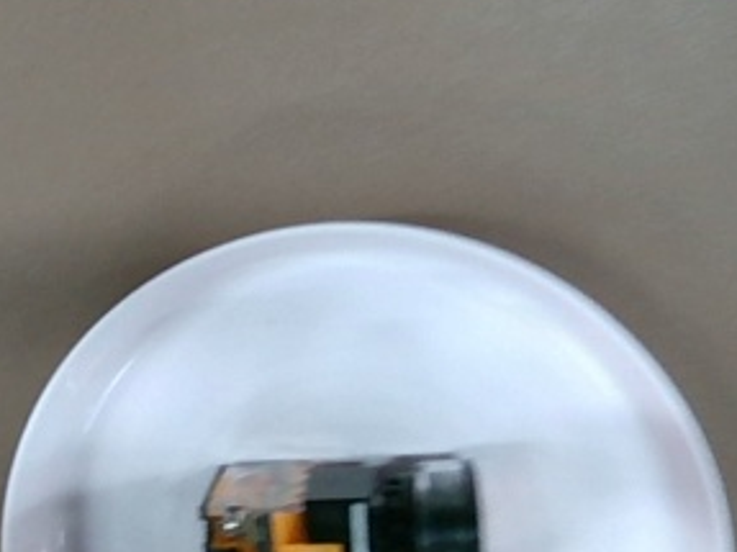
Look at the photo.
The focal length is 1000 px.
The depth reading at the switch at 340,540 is 229 millimetres.
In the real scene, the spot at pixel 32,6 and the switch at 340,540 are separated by 155 millimetres, point to point.
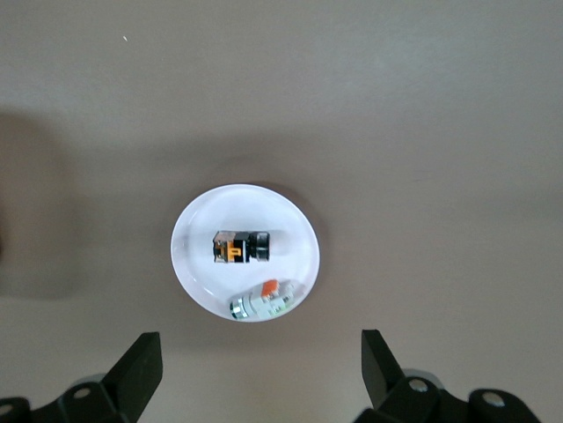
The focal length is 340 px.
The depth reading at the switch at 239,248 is 396 millimetres.
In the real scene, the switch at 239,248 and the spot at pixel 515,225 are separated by 329 millimetres, point to point.
